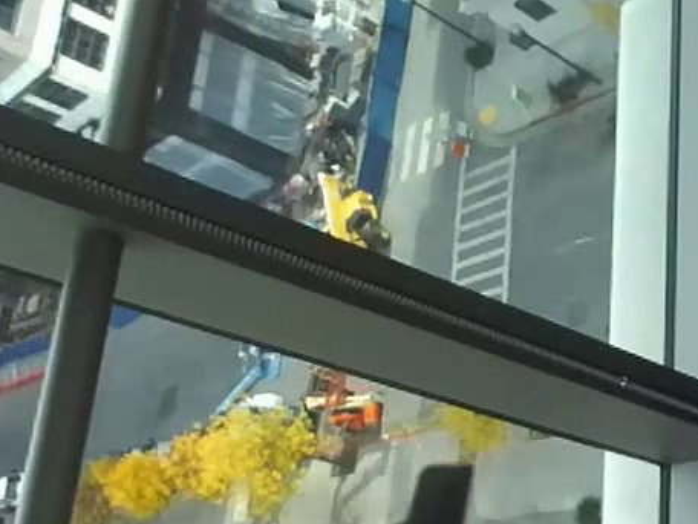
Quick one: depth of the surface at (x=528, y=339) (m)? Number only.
1.178
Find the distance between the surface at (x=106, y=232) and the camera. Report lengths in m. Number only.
0.959
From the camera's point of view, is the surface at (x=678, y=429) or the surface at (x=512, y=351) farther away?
surface at (x=678, y=429)
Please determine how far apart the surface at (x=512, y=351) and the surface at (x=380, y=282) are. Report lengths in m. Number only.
0.180
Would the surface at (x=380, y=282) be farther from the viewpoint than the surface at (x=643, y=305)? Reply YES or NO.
NO
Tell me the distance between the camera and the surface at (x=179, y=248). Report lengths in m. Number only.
0.980
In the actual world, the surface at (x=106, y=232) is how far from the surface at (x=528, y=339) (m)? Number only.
0.449
